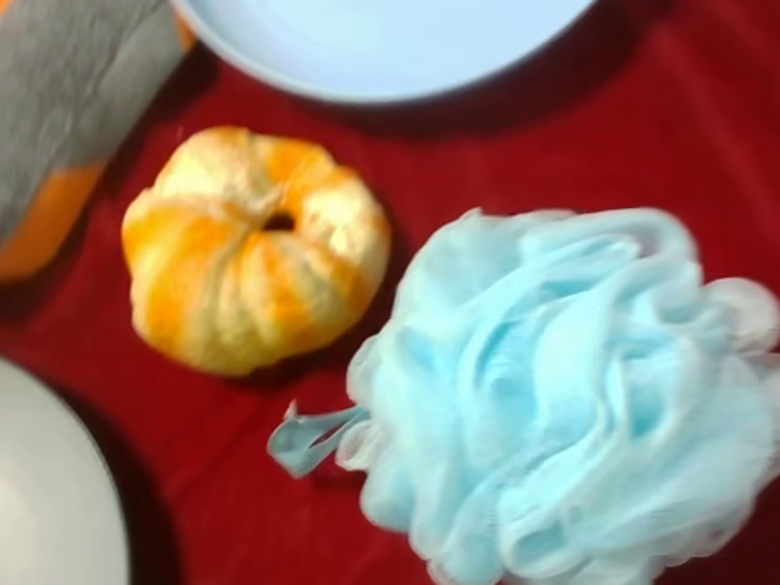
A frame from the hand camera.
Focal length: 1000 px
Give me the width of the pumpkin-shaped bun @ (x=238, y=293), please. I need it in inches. 4 inches
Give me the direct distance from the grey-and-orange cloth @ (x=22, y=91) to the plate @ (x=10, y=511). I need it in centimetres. 18 centimetres
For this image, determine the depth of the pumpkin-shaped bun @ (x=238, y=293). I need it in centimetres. 39 centimetres
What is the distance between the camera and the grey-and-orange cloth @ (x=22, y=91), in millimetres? 424 millimetres
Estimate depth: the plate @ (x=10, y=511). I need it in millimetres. 428 millimetres
